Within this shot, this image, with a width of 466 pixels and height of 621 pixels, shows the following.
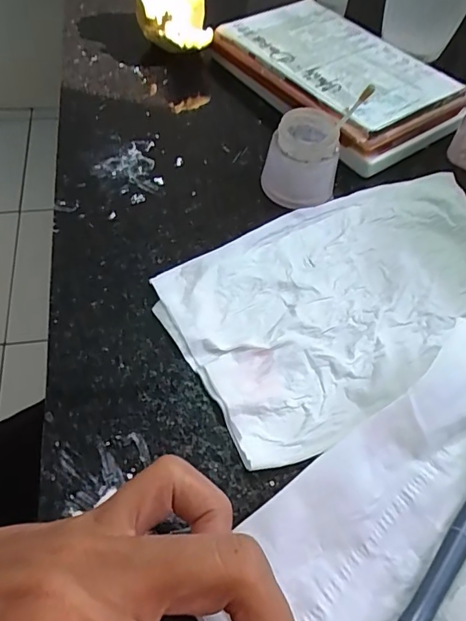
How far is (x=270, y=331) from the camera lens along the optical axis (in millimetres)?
222

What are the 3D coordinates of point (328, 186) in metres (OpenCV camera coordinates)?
(0.051, -0.067, 0.263)

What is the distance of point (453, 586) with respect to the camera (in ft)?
0.55

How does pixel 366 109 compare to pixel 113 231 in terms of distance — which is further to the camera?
pixel 366 109

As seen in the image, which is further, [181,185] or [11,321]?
[11,321]

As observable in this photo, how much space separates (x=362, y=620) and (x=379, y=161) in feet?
0.73

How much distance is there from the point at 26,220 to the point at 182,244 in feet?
4.17

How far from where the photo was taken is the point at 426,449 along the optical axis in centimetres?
18.7

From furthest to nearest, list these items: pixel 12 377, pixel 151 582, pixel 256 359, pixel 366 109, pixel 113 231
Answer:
pixel 12 377 > pixel 366 109 > pixel 113 231 > pixel 256 359 > pixel 151 582

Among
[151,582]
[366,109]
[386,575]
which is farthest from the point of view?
[366,109]

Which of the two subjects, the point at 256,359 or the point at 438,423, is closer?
the point at 438,423

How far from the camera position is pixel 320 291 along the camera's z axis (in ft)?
0.78

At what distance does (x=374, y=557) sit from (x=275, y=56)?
28.6 centimetres

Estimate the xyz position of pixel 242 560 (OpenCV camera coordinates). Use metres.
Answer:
(0.002, 0.064, 0.128)

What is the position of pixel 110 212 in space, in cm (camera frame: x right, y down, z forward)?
(-6.4, -5.2, 25.6)

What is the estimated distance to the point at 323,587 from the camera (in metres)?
0.16

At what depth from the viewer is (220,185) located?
276 millimetres

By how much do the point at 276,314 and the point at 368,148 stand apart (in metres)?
0.12

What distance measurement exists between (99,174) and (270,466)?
7.24 inches

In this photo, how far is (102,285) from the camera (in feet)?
0.76

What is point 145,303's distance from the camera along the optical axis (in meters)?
0.23

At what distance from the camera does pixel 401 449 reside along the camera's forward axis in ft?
0.60

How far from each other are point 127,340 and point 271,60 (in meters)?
0.21
